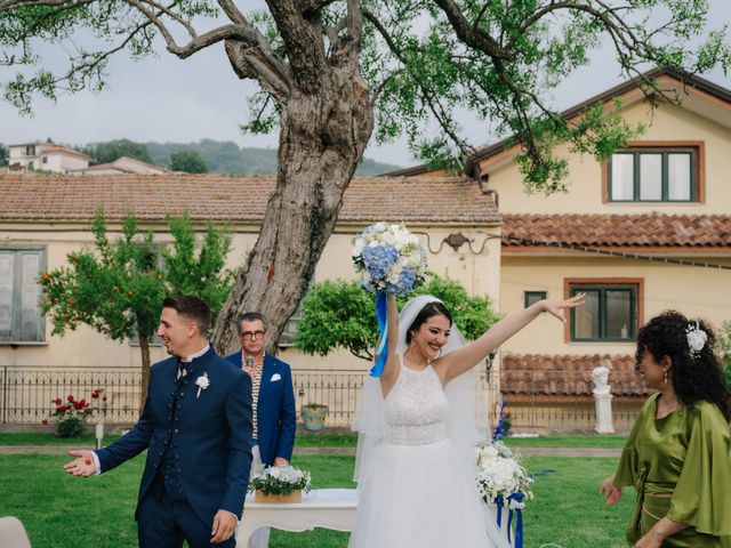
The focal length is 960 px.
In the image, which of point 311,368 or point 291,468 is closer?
point 291,468

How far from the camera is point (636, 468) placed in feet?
18.3

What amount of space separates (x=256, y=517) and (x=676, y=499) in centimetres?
354

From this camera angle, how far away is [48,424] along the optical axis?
19969 millimetres

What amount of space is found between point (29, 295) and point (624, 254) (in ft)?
43.0

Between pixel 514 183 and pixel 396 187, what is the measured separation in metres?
2.82

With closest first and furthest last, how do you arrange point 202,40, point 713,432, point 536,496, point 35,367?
point 713,432, point 202,40, point 536,496, point 35,367

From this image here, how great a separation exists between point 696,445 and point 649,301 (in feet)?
58.5

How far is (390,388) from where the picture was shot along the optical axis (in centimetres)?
648

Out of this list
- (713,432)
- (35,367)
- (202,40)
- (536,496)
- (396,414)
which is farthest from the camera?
(35,367)

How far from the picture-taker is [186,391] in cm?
548

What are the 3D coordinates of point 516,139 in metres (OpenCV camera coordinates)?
(2.15, -1.90, 13.58)

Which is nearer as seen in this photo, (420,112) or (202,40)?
(202,40)

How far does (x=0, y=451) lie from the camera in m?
15.9

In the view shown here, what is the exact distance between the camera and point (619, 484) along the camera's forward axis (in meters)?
5.72

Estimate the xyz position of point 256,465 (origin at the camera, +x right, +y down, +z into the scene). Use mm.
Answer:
(-900, 1579, 7906)

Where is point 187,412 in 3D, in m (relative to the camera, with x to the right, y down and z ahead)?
(-1.01, 0.79, 5.42)

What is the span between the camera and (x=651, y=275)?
867 inches

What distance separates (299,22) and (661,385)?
5058 mm

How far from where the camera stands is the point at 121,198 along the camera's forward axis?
70.8 feet

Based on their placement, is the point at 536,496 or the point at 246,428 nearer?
the point at 246,428

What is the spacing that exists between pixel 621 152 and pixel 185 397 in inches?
744

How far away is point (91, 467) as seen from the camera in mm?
5480
